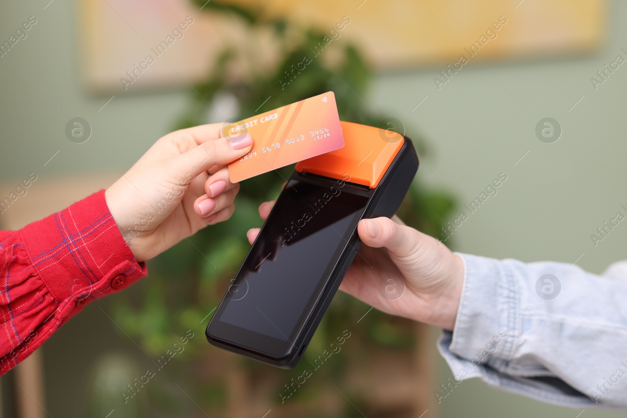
Let's figure out how wide the shirt cuff at (x=81, y=255) is. Answer: I'd put it at 70 mm.
What length does the orange printer cover on terminal at (x=357, y=156) have? Answer: It comes to about 83 mm.
Give me the range from the camera to the shirt cuff at (x=81, y=255). Answer: Maybe 395 mm.
Quick question, how long is the orange credit card at (x=287, y=135)? Answer: around 83 mm
